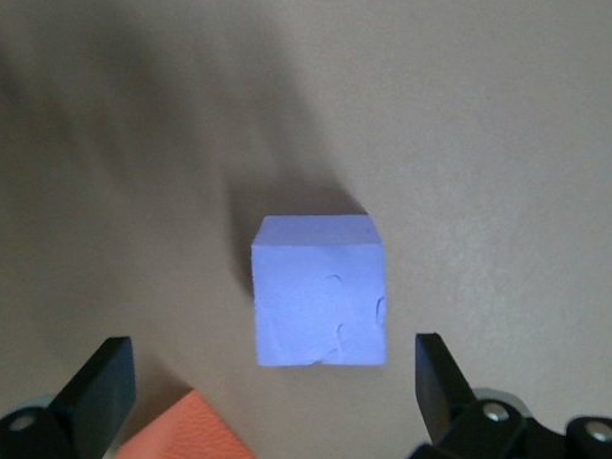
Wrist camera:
1. In the robot's wrist image, does the tool tip move up or down to aim at the light blue block seen at (317, 264)?
Camera frame says up.
2. how far ahead of the gripper tips is the light blue block seen at (317, 264) along its axis
That'd be 4.8 cm.
3. Determine if the light blue block seen at (317, 264) is positioned left of the end effector. Answer yes or no.
no
